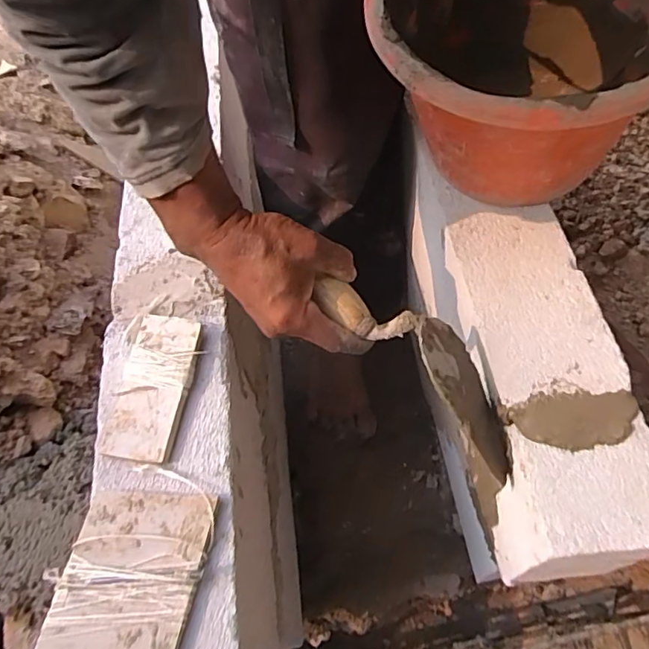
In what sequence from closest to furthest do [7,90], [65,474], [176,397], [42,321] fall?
[176,397], [65,474], [42,321], [7,90]

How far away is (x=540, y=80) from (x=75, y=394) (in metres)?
0.712

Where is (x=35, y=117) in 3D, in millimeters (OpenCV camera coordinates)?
(-514, -369, 981)

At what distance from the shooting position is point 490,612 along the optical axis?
1140 mm

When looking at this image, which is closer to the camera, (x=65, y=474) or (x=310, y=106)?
(x=310, y=106)

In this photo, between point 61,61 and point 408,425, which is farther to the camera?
point 408,425

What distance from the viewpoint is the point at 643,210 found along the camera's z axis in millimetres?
689

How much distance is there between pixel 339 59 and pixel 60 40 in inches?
9.39

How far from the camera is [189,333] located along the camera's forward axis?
1.403 ft

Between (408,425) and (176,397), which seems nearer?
(176,397)

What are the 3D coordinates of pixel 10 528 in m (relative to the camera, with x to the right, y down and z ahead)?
(-0.350, 0.229, 0.622)

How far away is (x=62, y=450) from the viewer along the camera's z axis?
701mm

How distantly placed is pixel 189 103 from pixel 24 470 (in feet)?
1.804

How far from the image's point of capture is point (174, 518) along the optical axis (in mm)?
361

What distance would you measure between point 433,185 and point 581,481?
0.287m

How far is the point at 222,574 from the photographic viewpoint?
1.145 ft

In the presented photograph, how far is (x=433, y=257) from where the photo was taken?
552mm

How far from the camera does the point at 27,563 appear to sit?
0.598 meters

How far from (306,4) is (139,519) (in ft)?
1.302

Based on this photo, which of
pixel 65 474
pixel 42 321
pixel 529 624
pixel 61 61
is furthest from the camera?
pixel 529 624

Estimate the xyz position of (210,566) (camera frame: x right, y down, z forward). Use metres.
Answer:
(-0.072, 0.156, 0.350)

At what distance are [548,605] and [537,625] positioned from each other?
47 millimetres

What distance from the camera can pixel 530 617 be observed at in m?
1.106
